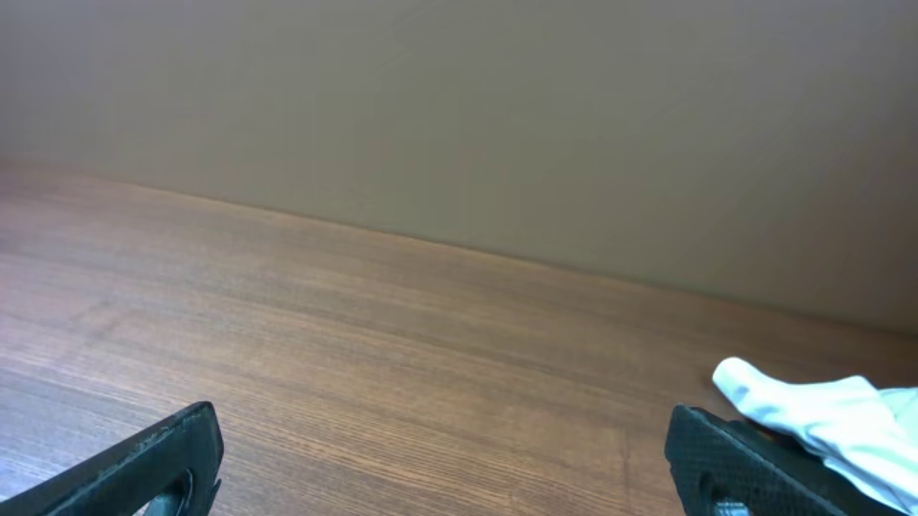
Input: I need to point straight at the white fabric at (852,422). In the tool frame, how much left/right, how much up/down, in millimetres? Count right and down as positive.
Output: [320, 206]
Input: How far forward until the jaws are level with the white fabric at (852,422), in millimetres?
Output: 214
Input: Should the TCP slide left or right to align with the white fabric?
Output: right
